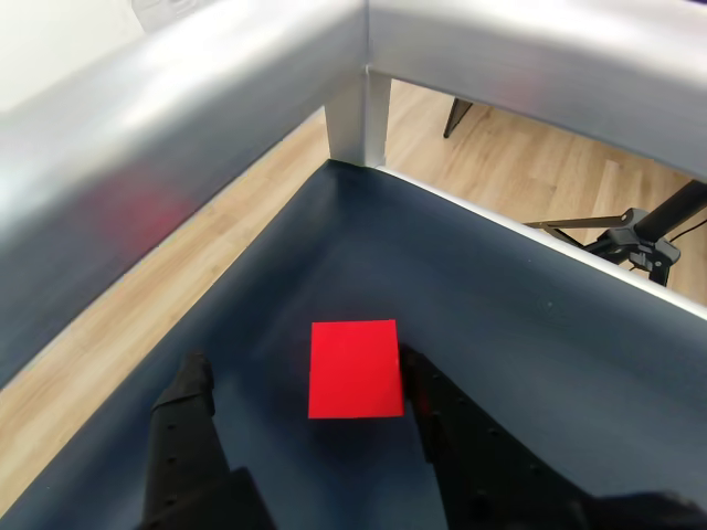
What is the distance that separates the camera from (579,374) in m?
0.136

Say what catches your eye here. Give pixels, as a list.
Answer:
- silvery metal rail (519, 49)
- light wooden plank floor (531, 166)
- black tripod (645, 237)

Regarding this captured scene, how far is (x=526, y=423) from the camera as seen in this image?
0.423ft

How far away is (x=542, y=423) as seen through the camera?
0.422ft
